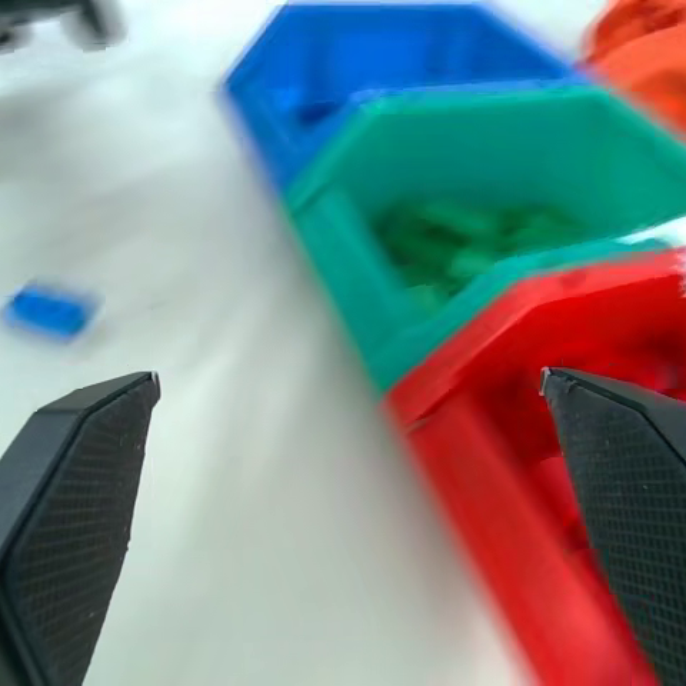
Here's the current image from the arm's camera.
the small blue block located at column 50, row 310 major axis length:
3.1 cm
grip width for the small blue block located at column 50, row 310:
1.9 cm
